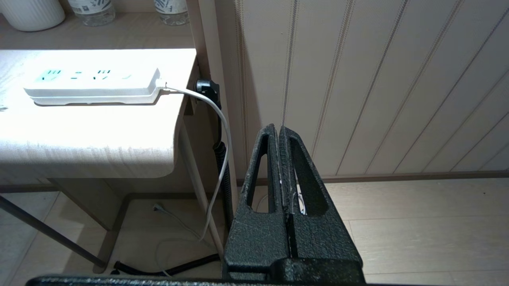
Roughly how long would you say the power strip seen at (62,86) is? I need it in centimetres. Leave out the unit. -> 16.0
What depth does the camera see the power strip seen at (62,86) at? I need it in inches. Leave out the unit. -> 12.3
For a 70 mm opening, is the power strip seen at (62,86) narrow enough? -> Yep
